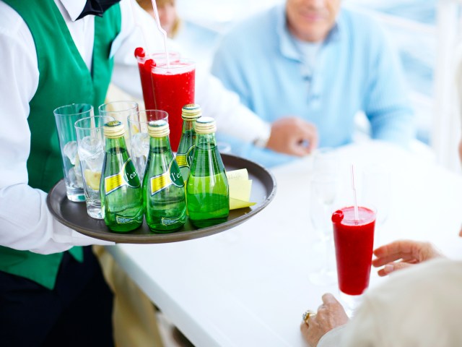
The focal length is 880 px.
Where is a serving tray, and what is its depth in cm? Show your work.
Position in the image: (187, 231)
Edges: (61, 223), (273, 194)
Size in the image = sqrt((273 - 61)^2 + (223 - 194)^2) = 214 px
True size ≈ 35.2 cm
Depth = focal length * true size / size in the image = 880 * 35.2 / 214 = 144.7 cm
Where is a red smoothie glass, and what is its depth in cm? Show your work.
Position in the image: (173, 92)
Edges: (173, 150), (175, 60)
Size in the image = sqrt((175 - 173)^2 + (150 - 60)^2) = 90 px
True size ≈ 14.9 cm
Depth = focal length * true size / size in the image = 880 * 14.9 / 90 = 145.7 cm
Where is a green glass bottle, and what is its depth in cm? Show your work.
Position in the image: (163, 183)
Edges: (159, 120), (166, 231)
Size in the image = sqrt((166 - 159)^2 + (231 - 120)^2) = 111 px
True size ≈ 17.1 cm
Depth = focal length * true size / size in the image = 880 * 17.1 / 111 = 135.6 cm
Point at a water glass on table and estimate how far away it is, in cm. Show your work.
Position in the image: (323, 212)
Edges: (323, 148), (323, 284)
Size in the image = 284 - 148 = 136 px
True size ≈ 24.8 cm
Depth = focal length * true size / size in the image = 880 * 24.8 / 136 = 160.5 cm
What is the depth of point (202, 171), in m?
1.381
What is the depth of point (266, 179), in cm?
154.8
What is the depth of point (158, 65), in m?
1.459
